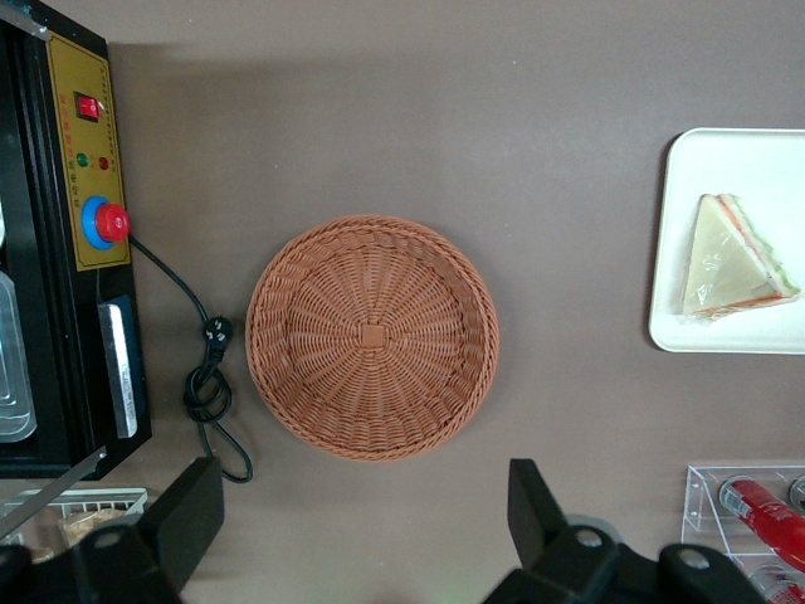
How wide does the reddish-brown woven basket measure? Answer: about 11.4 in
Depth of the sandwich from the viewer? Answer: about 21.5 in
